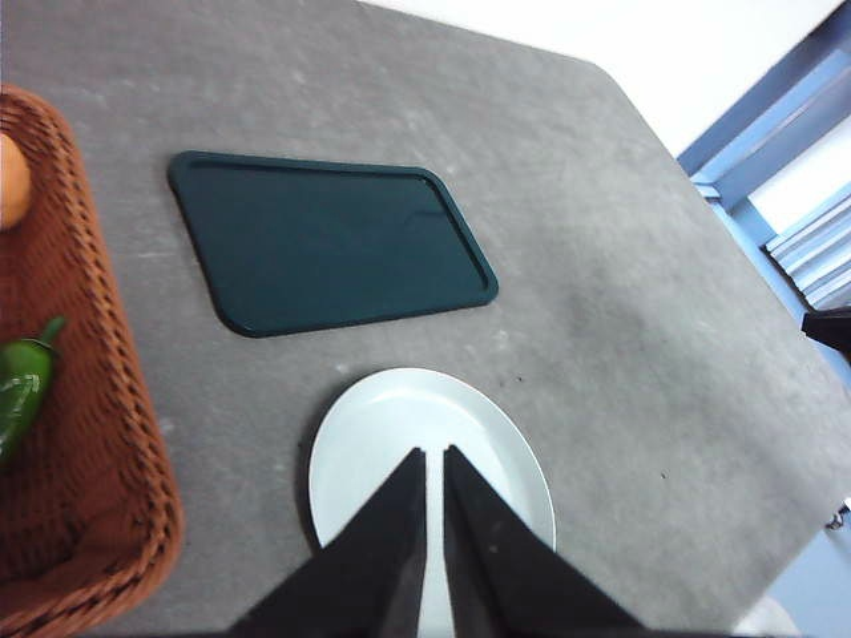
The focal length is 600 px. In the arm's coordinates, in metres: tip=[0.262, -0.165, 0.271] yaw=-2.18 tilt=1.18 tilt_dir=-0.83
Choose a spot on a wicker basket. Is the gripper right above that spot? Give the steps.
Wicker basket: pixel (89, 505)
Spot straight below the gripper: below the picture
Gap right in the picture ≈ -0.070 m
Gap up in the picture ≈ 0.073 m
Picture right, in the arm's axes = (cos(yaw), sin(yaw)) = (cos(-2.18), sin(-2.18)) = (-0.572, -0.820)
Picture up, in the arm's axes = (-sin(yaw), cos(yaw)) = (0.820, -0.572)
Move = gap right × picture right + gap up × picture up = -0.070 × (-0.572, -0.820) + 0.073 × (0.820, -0.572) = (0.100, 0.016) m
Target = tip + move = (0.262, -0.165) + (0.100, 0.016) = (0.362, -0.149) m
Distance to move = √(0.100² + 0.016²) = 0.101 m
Lined up (within 0.02 m)? 0.101 ≥ 0.02, so no
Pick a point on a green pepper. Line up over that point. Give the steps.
Green pepper: pixel (24, 358)
Spot straight below the gripper: below the picture
Gap right in the picture ≈ -0.121 m
Gap up in the picture ≈ 0.125 m
Picture right, in the arm's axes = (cos(yaw), sin(yaw)) = (cos(-2.18), sin(-2.18)) = (-0.572, -0.820)
Picture up, in the arm's axes = (-sin(yaw), cos(yaw)) = (0.820, -0.572)
Move = gap right × picture right + gap up × picture up = -0.121 × (-0.572, -0.820) + 0.125 × (0.820, -0.572) = (0.172, 0.028) m
Target = tip + move = (0.262, -0.165) + (0.172, 0.028) = (0.434, -0.137) m
Distance to move = √(0.172² + 0.028²) = 0.174 m
Lined up before the move (within 0.02 m)? 0.174 ≥ 0.02, so no
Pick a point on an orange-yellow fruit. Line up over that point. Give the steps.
Orange-yellow fruit: pixel (16, 180)
Spot straight below the gripper: below the picture
Gap right in the picture ≈ -0.166 m
Gap up in the picture ≈ 0.221 m
Picture right, in the arm's axes = (cos(yaw), sin(yaw)) = (cos(-2.18), sin(-2.18)) = (-0.572, -0.820)
Picture up, in the arm's axes = (-sin(yaw), cos(yaw)) = (0.820, -0.572)
Move = gap right × picture right + gap up × picture up = -0.166 × (-0.572, -0.820) + 0.221 × (0.820, -0.572) = (0.276, 0.010) m
Target = tip + move = (0.262, -0.165) + (0.276, 0.010) = (0.538, -0.155) m
Distance to move = √(0.276² + 0.010²) = 0.276 m
Lined up before the move (within 0.02 m)? 0.276 ≥ 0.02, so no
